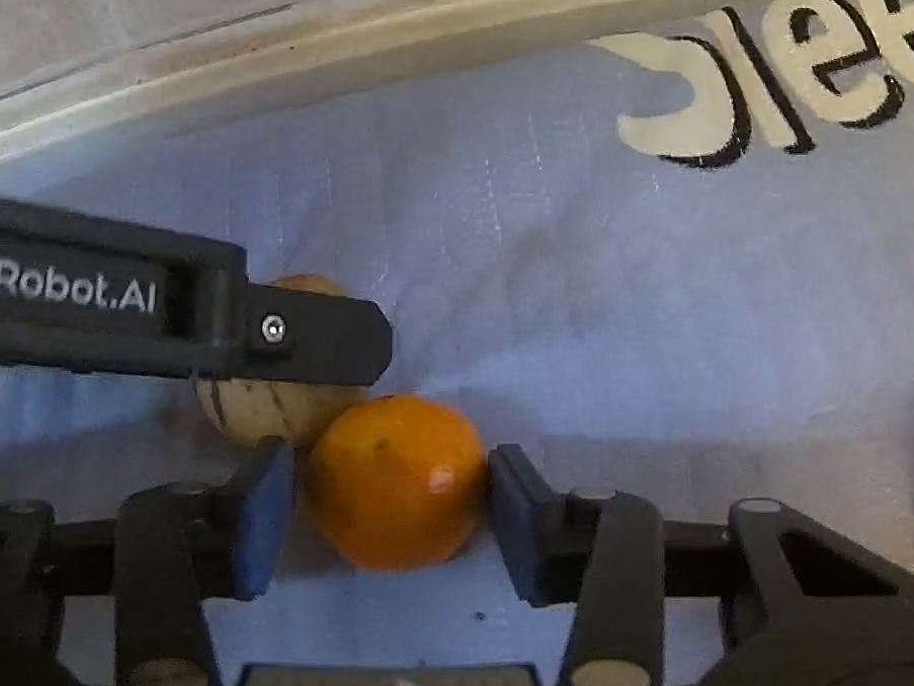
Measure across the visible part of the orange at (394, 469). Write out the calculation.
Actual size ≈ 3.7 cm
Edges: (394, 396), (394, 568)
Size in the image = 568 - 396 = 172 px
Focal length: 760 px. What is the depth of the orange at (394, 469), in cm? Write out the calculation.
Distance = focal length * actual size / size in the image = 760 * 3.7 / 172 = 16.3 cm
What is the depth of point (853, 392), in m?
0.164
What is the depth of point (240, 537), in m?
0.096
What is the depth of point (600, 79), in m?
0.230
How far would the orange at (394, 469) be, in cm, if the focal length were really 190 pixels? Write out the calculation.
Distance = focal length * actual size / size in the image = 190 * 3.7 / 172 = 4.1 cm
